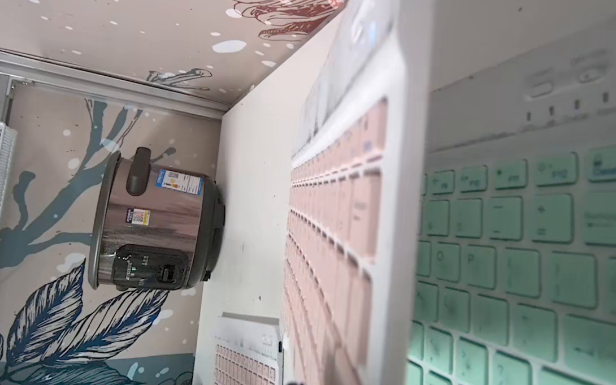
Query: What's the difference between how far the spot at pixel (145, 174) is and how far the spot at pixel (547, 383) is from the camera?
A) 40.1 in
B) 18.6 in
Result: B) 18.6 in
Query: Find the depth of the spot at pixel (543, 120).
A) 20.2 in
B) 4.8 in
C) 41.3 in
D) 9.8 in
Result: B) 4.8 in
Query: How far is the spot at pixel (94, 130) from me, looking through this camera?
A) 41.4 in
B) 28.1 in
Result: B) 28.1 in
Query: Guess how far the spot at pixel (316, 9) is from the lens.
A) 15.4 in
B) 28.5 in
Result: A) 15.4 in
Query: Need the closer of the spot at pixel (135, 26) and the spot at pixel (108, 348) to the camera.
A) the spot at pixel (135, 26)
B) the spot at pixel (108, 348)
Result: A) the spot at pixel (135, 26)
